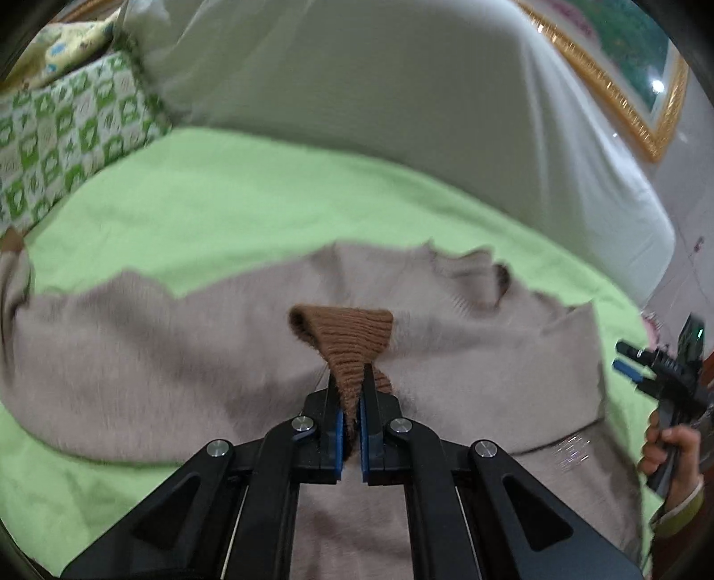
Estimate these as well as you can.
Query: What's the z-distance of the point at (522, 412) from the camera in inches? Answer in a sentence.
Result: The camera is 7.4 in from the point at (522, 412).
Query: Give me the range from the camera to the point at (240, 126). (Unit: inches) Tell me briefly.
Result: Roughly 13.4 in from the viewpoint.
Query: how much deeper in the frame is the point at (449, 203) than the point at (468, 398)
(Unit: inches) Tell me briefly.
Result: 5.3 in, approximately.
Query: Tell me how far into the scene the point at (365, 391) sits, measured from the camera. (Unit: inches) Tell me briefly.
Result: About 3.7 in from the camera.
